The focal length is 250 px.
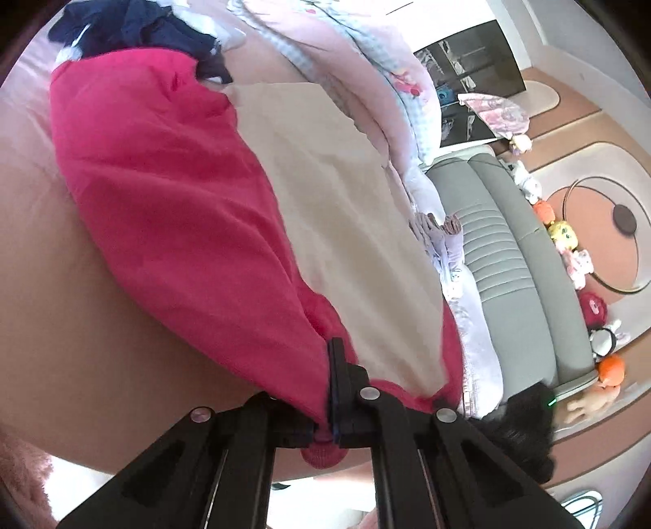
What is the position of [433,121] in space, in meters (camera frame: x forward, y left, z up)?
(0.680, -0.388, 0.542)

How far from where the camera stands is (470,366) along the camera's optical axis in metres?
0.583

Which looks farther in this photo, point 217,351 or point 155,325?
point 155,325

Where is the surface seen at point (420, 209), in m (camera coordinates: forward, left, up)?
(0.914, -0.389, 0.271)

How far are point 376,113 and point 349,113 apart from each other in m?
0.089

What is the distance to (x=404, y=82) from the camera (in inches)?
22.63

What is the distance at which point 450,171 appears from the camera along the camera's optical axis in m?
1.335

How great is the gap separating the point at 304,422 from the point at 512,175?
1.670 metres

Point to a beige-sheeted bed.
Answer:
[60, 326]

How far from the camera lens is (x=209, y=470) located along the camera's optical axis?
2.01 inches

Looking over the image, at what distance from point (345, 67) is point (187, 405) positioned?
813 mm

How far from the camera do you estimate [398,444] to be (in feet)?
0.180

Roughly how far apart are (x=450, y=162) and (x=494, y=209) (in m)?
0.491

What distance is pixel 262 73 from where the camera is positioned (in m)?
0.380

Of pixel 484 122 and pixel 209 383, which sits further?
pixel 484 122

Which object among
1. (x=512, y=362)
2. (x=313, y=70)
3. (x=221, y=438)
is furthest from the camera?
(x=512, y=362)

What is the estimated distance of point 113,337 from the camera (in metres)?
0.103

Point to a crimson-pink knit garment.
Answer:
[162, 195]

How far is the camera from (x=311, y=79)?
59.1 centimetres

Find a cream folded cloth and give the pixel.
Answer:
[326,195]
